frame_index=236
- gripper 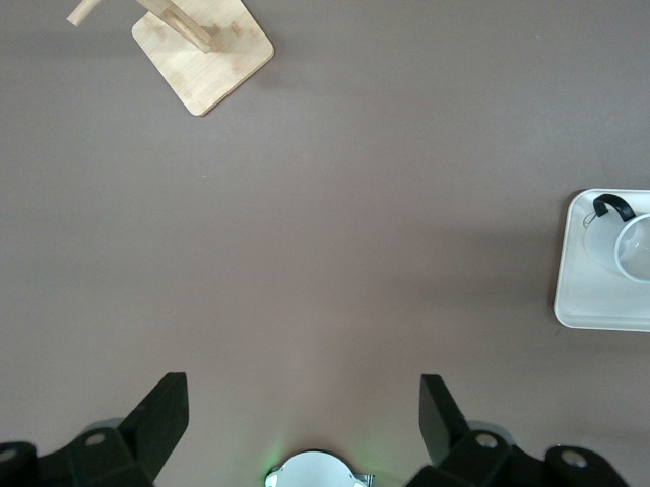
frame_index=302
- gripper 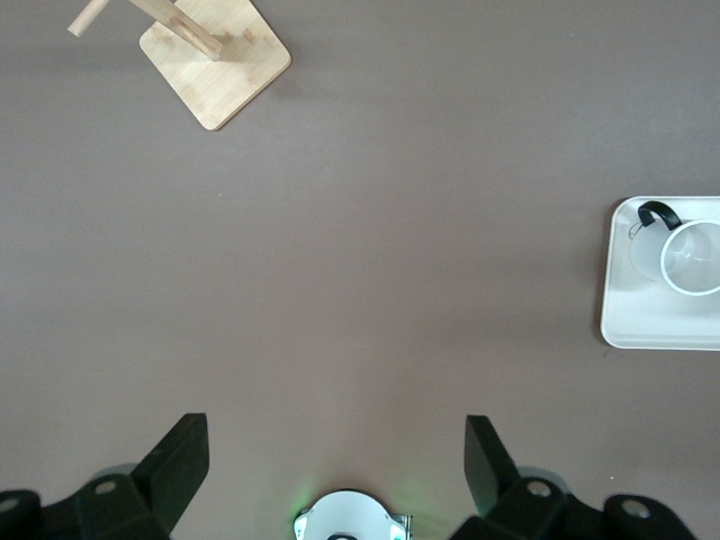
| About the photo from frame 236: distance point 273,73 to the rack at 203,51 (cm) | 11 |
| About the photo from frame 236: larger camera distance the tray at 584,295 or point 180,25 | tray at 584,295 |
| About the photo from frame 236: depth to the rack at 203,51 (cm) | 59 |
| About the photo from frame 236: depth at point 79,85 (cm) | 62 |
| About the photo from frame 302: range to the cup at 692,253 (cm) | 61 |
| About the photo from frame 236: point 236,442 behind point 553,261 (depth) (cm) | 11 |
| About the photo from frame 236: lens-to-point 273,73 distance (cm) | 59 |
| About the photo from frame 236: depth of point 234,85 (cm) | 59 |
